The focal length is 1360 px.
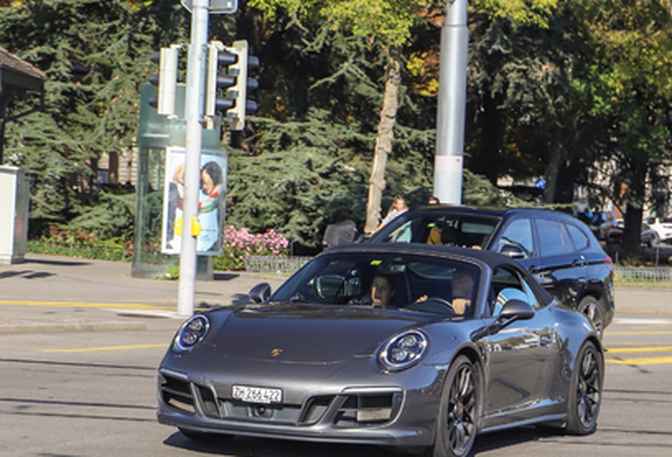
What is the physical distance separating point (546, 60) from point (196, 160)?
21.7 metres

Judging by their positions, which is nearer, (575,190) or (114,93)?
(114,93)

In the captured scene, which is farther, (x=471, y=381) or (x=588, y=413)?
(x=588, y=413)

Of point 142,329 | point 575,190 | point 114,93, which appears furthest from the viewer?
point 575,190

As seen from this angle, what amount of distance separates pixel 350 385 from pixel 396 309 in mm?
1130

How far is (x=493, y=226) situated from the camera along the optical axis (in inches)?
598

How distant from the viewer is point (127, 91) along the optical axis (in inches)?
1560

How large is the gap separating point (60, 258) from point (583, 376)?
2517cm

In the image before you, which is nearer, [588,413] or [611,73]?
[588,413]

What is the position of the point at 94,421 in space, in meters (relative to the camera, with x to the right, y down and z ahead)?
(-1.76, 1.41, 9.95)

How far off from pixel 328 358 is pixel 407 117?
33.4m

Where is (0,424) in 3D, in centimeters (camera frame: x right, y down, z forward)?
(-235, 138, 958)

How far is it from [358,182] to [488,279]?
2831 cm

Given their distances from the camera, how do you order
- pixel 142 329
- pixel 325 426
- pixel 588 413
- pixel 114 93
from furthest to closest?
pixel 114 93
pixel 142 329
pixel 588 413
pixel 325 426

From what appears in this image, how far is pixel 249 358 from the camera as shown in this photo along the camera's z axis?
8161 mm

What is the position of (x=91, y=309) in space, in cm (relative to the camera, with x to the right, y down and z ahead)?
(-363, 120, 2030)

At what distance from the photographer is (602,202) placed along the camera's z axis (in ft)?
157

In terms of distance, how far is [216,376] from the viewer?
8133mm

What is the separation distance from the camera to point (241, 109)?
19.9 meters

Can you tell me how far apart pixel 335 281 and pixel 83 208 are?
29439 millimetres

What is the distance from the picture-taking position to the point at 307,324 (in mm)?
8467

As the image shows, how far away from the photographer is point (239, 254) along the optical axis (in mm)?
32189

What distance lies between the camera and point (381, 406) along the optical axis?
26.2 feet
